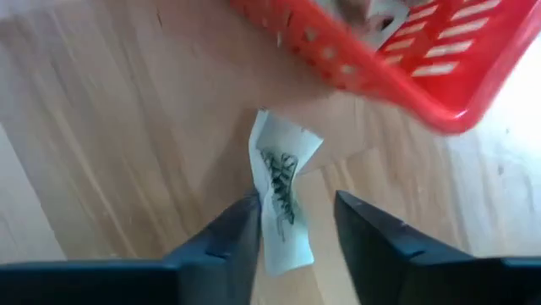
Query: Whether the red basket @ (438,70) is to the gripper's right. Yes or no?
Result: Yes.
